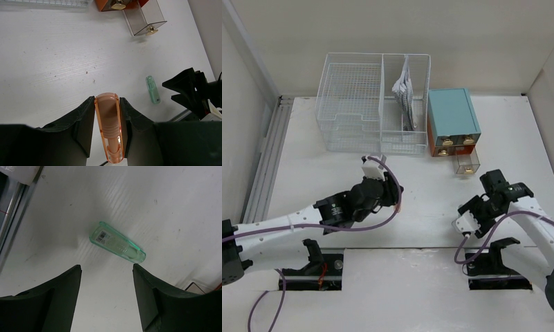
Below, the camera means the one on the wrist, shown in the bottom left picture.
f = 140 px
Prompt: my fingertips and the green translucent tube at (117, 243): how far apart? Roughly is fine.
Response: 36 millimeters.

